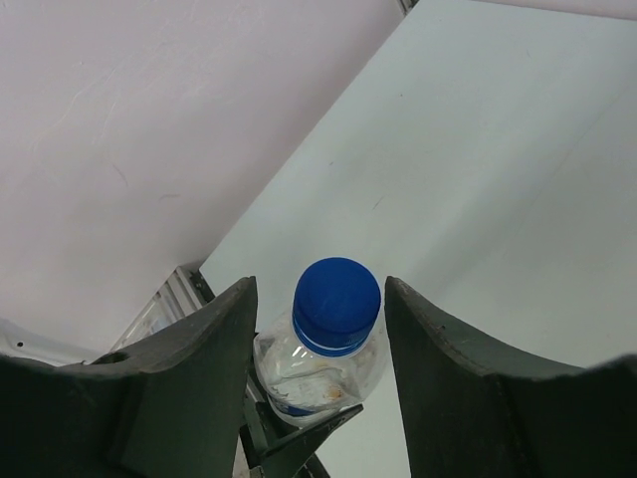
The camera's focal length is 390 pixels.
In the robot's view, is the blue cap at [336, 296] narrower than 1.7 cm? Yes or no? no
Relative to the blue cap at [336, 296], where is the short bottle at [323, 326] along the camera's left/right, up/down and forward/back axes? 0.5 cm left, then 1.0 cm down, then 0.2 cm back
